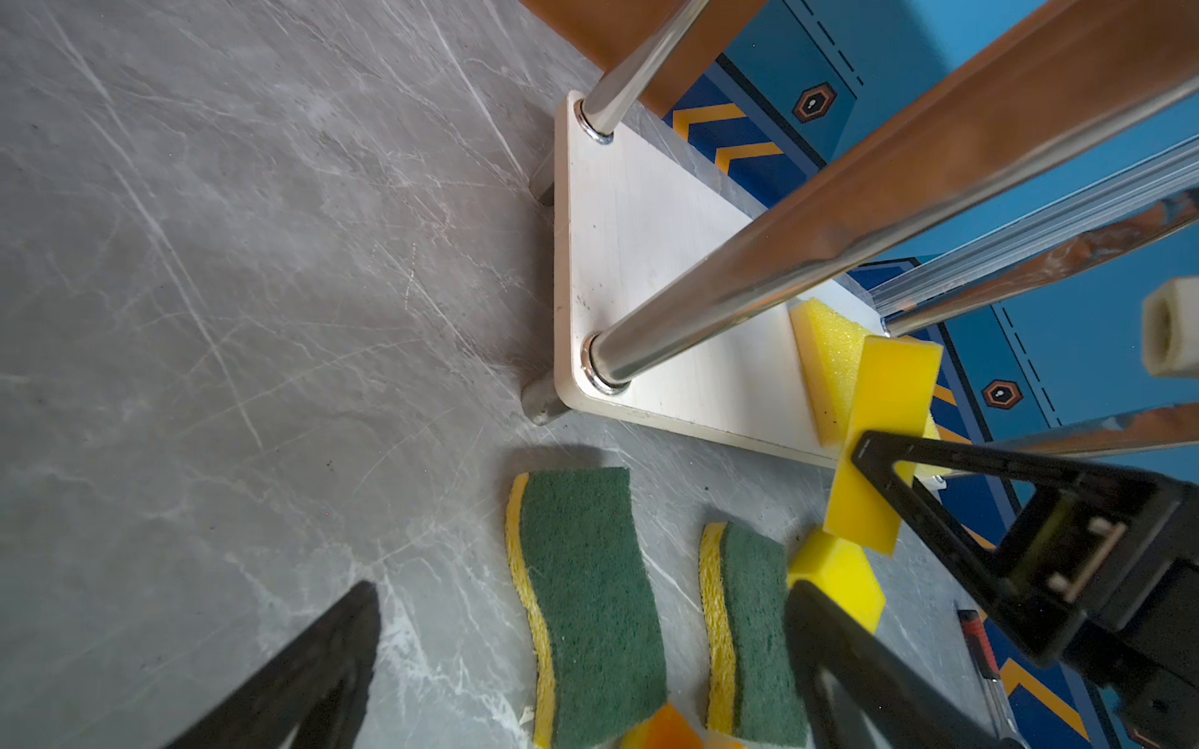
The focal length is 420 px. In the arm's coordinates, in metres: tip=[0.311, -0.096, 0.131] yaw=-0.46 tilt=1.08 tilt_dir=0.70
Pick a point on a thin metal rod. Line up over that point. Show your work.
Thin metal rod: pixel (1051, 113)
Spot straight below the gripper: (411, 608)
Offset right in the picture ≈ 0.048 m
Offset up in the picture ≈ 0.086 m
Picture right, in the arm's axes = (cos(yaw), sin(yaw)) = (cos(-0.46), sin(-0.46)) = (0.896, -0.444)
Picture up, in the arm's axes = (-sin(yaw), cos(yaw)) = (0.444, 0.896)
Move = offset right × picture right + offset up × picture up = 0.048 × (0.896, -0.444) + 0.086 × (0.444, 0.896) = (0.081, 0.056) m
New position = tip + move = (0.311, -0.096) + (0.081, 0.056) = (0.392, -0.040) m
Length of the move = √(0.081² + 0.056²) = 0.098 m
Lined up already (within 0.02 m)? 0.098 ≥ 0.02, so no
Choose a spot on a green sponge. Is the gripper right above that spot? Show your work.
Green sponge: pixel (581, 578)
Spot straight below the gripper: (411, 608)
Offset right in the picture ≈ 0.070 m
Offset up in the picture ≈ 0.011 m
Picture right, in the arm's axes = (cos(yaw), sin(yaw)) = (cos(-0.46), sin(-0.46)) = (0.896, -0.444)
Picture up, in the arm's axes = (-sin(yaw), cos(yaw)) = (0.444, 0.896)
Move = offset right × picture right + offset up × picture up = 0.070 × (0.896, -0.444) + 0.011 × (0.444, 0.896) = (0.068, -0.021) m
New position = tip + move = (0.311, -0.096) + (0.068, -0.021) = (0.379, -0.117) m
Length of the move = √(0.068² + (-0.021)²) = 0.071 m
Lined up (within 0.02 m)? 0.071 ≥ 0.02, so no
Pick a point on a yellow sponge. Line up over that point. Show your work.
Yellow sponge: pixel (830, 563)
Spot straight below the gripper: (411, 608)
Offset right in the picture ≈ 0.310 m
Offset up in the picture ≈ 0.025 m
Picture right, in the arm's axes = (cos(yaw), sin(yaw)) = (cos(-0.46), sin(-0.46)) = (0.896, -0.444)
Picture up, in the arm's axes = (-sin(yaw), cos(yaw)) = (0.444, 0.896)
Move = offset right × picture right + offset up × picture up = 0.310 × (0.896, -0.444) + 0.025 × (0.444, 0.896) = (0.289, -0.115) m
New position = tip + move = (0.311, -0.096) + (0.289, -0.115) = (0.600, -0.211) m
Length of the move = √(0.289² + (-0.115)²) = 0.311 m
Lined up already (within 0.02 m)? 0.311 ≥ 0.02, so no
